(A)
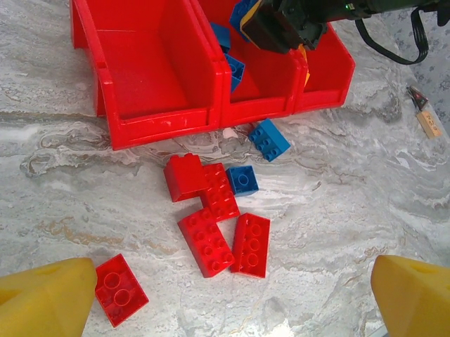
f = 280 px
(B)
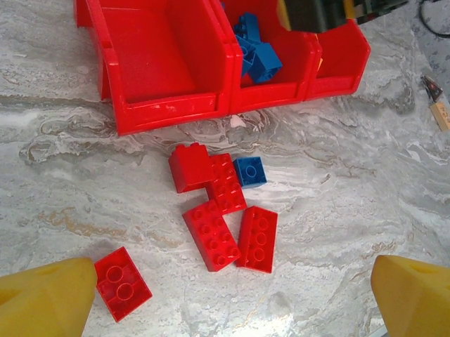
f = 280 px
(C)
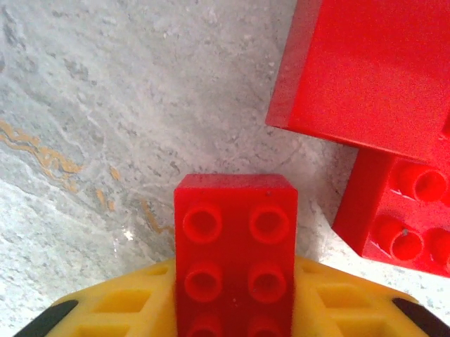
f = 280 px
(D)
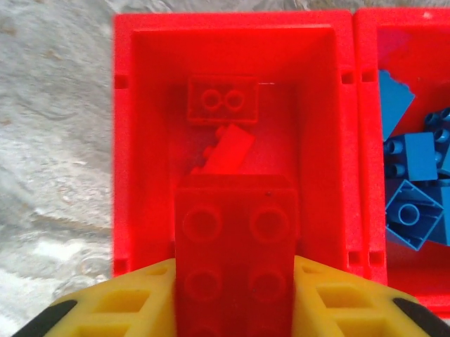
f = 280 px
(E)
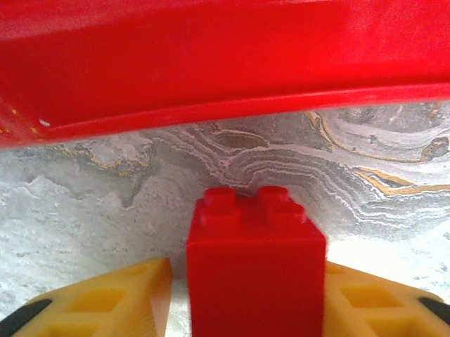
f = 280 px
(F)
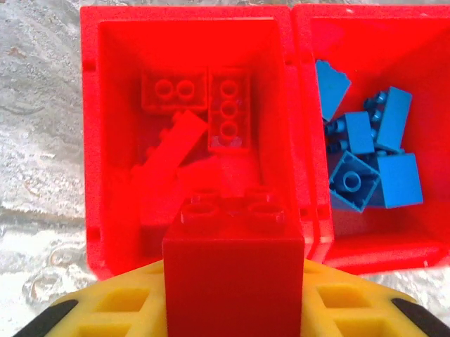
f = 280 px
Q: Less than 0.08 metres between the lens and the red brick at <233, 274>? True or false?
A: True.
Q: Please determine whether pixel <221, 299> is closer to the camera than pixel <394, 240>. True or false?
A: True.
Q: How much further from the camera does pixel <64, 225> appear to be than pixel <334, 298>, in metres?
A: 0.141 metres.
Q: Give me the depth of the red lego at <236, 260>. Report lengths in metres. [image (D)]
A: 0.070 metres.
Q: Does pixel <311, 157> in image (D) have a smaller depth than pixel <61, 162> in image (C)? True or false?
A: False.
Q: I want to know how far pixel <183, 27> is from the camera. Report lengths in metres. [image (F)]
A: 0.160 metres.
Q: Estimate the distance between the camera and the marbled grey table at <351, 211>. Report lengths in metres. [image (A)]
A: 0.407 metres.
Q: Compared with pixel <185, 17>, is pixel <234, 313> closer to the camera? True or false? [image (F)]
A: True.
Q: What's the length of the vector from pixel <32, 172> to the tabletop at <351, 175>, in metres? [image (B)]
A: 0.393 metres.
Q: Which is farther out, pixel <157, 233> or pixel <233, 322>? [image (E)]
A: Pixel <157, 233>.
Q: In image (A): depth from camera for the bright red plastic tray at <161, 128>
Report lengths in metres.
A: 0.281 metres.
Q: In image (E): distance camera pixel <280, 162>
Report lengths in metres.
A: 0.089 metres.
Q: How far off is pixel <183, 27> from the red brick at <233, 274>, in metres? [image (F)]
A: 0.147 metres.
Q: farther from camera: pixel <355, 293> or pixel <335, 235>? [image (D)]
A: Pixel <335, 235>.
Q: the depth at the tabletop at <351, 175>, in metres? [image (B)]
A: 0.408 metres.
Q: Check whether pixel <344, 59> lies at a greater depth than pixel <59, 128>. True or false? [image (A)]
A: True.
